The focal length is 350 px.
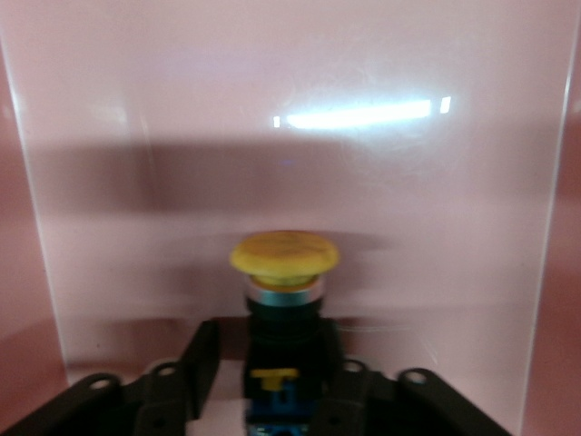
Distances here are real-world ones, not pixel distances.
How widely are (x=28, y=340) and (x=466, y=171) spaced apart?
197mm

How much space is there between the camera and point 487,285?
148 mm

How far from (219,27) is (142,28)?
0.03m

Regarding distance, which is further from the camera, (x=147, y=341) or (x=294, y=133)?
(x=147, y=341)

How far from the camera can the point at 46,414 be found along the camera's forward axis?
9.8cm

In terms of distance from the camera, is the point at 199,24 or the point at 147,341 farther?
the point at 147,341

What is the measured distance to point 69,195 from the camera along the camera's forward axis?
0.14 metres

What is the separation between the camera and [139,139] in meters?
0.14

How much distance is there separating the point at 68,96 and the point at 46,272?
7.6 centimetres

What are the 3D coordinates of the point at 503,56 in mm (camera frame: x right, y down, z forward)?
(78, -60, 129)

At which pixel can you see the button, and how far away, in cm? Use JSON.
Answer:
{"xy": [282, 281], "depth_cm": 12.5}

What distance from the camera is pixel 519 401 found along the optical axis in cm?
15.8

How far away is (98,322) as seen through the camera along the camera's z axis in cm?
15.7

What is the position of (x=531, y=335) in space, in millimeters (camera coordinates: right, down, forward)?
(104, 50, 151)

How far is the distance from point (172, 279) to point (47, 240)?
5.6 cm

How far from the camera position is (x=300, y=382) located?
0.407 feet

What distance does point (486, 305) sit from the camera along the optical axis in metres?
0.15
